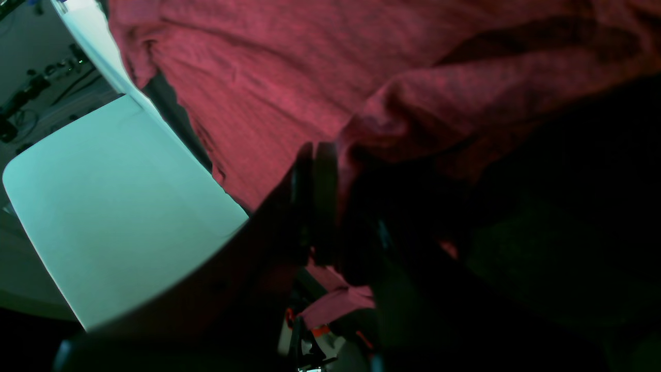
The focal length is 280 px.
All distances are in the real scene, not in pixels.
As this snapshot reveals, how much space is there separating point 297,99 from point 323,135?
0.025 meters

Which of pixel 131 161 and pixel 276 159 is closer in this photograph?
pixel 276 159

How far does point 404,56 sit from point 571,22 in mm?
45

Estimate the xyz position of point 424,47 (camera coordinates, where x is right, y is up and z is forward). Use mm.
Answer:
(30, 44, 90)

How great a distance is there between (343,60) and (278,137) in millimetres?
119

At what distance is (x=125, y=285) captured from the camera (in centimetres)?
70.9

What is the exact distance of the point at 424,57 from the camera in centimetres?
9.1

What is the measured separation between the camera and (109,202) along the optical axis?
0.801m

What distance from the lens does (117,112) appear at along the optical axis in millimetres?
934

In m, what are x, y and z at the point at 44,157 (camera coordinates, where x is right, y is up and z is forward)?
(-0.876, 0.088, 0.851)

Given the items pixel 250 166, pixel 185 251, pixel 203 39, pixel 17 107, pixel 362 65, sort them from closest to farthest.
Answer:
pixel 362 65 < pixel 203 39 < pixel 250 166 < pixel 185 251 < pixel 17 107

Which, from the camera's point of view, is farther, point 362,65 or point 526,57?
point 362,65

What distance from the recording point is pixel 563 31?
2.61 inches

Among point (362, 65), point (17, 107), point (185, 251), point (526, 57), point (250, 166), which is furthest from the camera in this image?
point (17, 107)

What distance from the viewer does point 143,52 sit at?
0.336m

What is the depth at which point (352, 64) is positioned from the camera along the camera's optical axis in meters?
0.118

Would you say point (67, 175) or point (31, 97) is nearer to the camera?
point (67, 175)

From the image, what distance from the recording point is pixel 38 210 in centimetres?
78.2

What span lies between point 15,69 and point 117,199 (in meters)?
1.658

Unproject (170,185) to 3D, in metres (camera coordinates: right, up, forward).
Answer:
(-0.477, 0.002, 0.836)

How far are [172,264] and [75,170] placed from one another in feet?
1.446

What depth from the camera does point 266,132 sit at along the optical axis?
9.42 inches

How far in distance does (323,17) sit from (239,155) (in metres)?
0.279
